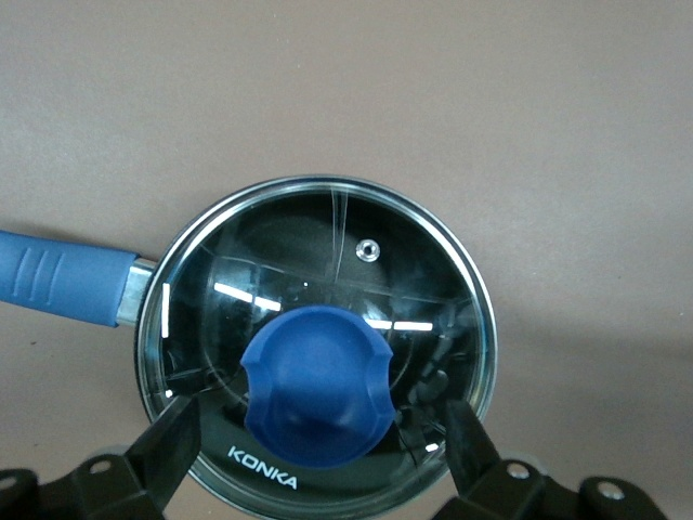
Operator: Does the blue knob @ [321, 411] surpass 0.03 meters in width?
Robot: Yes.
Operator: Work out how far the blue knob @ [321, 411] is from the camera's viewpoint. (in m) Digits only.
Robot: 0.164
